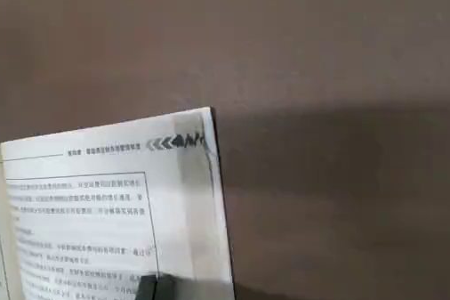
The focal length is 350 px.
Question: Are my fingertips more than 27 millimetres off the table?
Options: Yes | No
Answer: No

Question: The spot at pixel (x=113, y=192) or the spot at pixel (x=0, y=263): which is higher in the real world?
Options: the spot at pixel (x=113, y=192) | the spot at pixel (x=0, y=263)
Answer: the spot at pixel (x=0, y=263)

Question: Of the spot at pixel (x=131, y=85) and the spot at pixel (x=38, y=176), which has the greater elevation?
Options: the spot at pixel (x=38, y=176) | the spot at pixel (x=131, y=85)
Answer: the spot at pixel (x=38, y=176)

